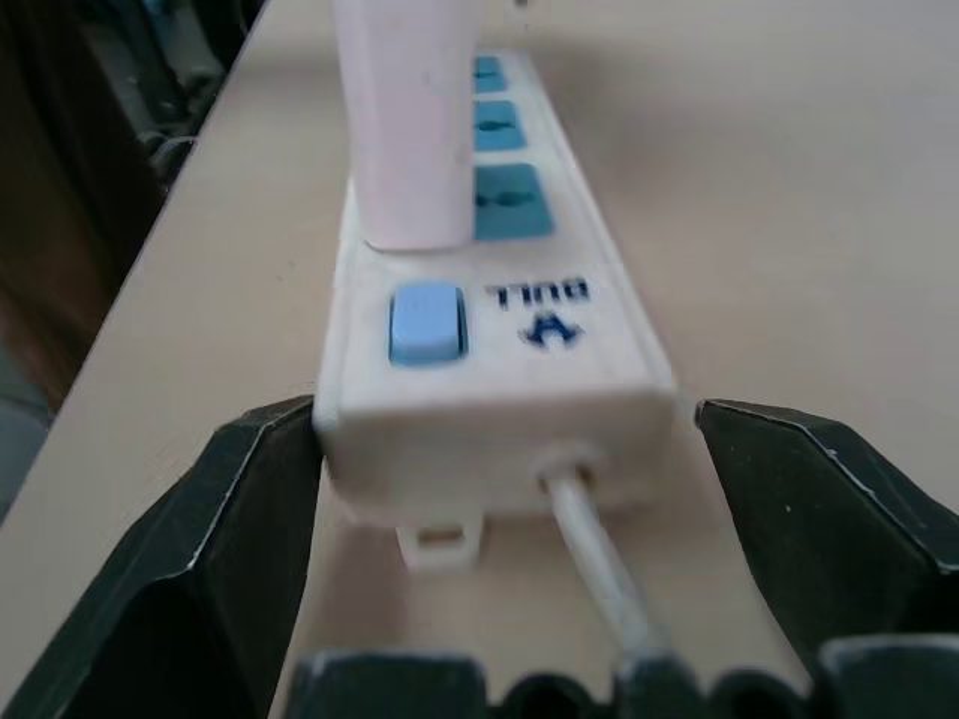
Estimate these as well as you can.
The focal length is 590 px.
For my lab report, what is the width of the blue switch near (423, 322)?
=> 12 millimetres.
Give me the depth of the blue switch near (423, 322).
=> 95 millimetres.
